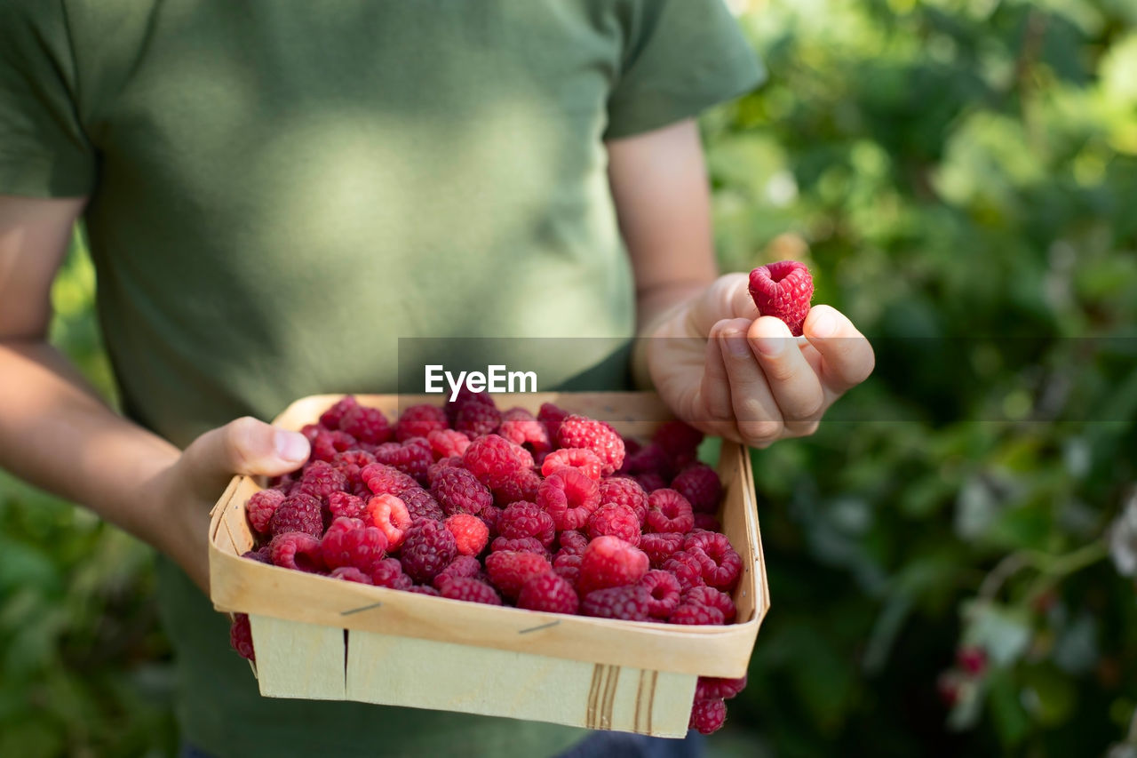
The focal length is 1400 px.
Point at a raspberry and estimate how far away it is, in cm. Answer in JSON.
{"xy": [783, 292], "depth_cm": 45.5}
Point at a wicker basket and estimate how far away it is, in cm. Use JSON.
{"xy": [478, 634], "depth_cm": 42.5}
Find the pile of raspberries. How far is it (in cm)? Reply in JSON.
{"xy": [508, 514], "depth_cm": 49.6}
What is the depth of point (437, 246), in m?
0.575
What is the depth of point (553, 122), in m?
0.586
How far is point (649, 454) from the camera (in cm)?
55.9
